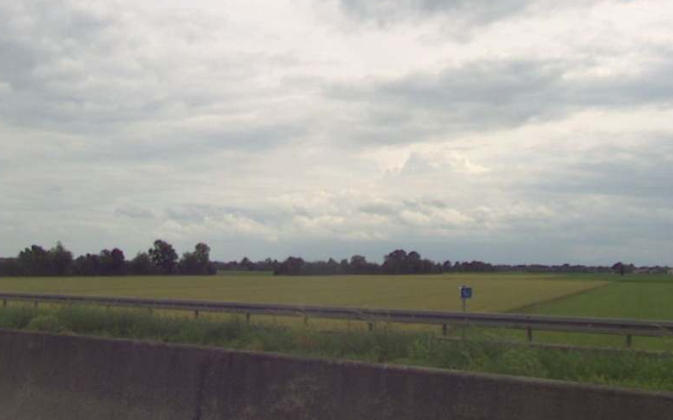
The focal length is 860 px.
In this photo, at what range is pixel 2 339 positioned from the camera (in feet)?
24.0

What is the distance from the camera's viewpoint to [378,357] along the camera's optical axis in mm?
5905

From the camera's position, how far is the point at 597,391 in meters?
4.32

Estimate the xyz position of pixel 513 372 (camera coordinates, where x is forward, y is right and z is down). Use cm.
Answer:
(481, 95, 86)

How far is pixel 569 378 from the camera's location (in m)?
4.84

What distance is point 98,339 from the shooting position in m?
7.16

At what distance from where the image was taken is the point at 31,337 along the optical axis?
7.11 metres

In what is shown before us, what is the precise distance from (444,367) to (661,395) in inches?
45.4

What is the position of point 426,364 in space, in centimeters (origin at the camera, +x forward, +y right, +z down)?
(492, 49, 85)

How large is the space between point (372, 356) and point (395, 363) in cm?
18

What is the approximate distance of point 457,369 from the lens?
4804 millimetres

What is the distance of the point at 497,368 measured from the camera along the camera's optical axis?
5.10 m

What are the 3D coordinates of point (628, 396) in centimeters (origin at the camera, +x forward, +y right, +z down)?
(429, 138, 87)

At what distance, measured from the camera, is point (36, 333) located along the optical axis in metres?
7.55

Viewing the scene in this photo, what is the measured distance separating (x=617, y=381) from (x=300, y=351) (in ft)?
7.07
